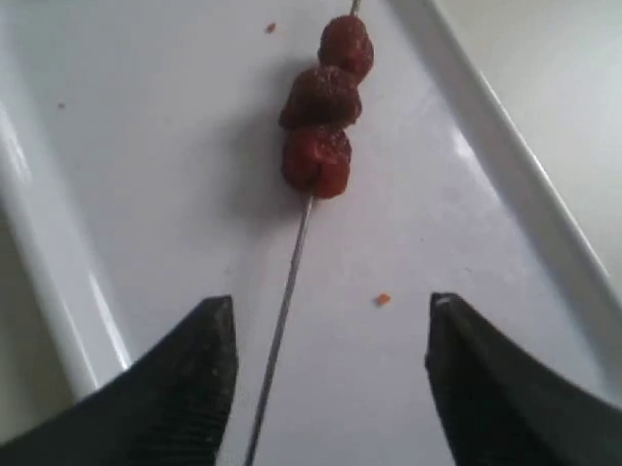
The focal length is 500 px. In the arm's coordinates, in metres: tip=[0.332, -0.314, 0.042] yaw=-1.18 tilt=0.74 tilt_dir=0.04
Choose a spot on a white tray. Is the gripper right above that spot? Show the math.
White tray: at (144, 84)
Going straight down, the gripper lands at: (280, 343)
Error right in the image ≈ -0.053 m
Error up in the image ≈ 0.093 m
Image right, in the arm's axes = (cos(yaw), sin(yaw)) = (cos(-1.18), sin(-1.18)) = (0.381, -0.925)
Image up, in the arm's axes = (-sin(yaw), cos(yaw)) = (0.925, 0.381)
Move = error right × image right + error up × image up = -0.053 × (0.381, -0.925) + 0.093 × (0.925, 0.381) = (0.066, 0.084) m
New position = tip + move = (0.332, -0.314) + (0.066, 0.084) = (0.398, -0.230) m
Length of the move = √(0.066² + 0.084²) = 0.107 m
Lined up (within 0.02 m)? 0.107 ≥ 0.02, so no
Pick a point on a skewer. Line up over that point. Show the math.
Skewer: at (262, 401)
Going straight down, the gripper lands at: (280, 343)
Error right in the image ≈ -0.004 m
Error up in the image ≈ -0.019 m
Image right, in the arm's axes = (cos(yaw), sin(yaw)) = (cos(-1.18), sin(-1.18)) = (0.381, -0.925)
Image up, in the arm's axes = (-sin(yaw), cos(yaw)) = (0.925, 0.381)
Move = error right × image right + error up × image up = -0.004 × (0.381, -0.925) + (-0.019) × (0.925, 0.381) = (-0.019, -0.004) m
New position = tip + move = (0.332, -0.314) + (-0.019, -0.004) = (0.313, -0.318) m
Length of the move = √((-0.019)² + (-0.004)²) = 0.019 m
Lined up to begin with (within 0.02 m)? 0.019 < 0.02, so yes
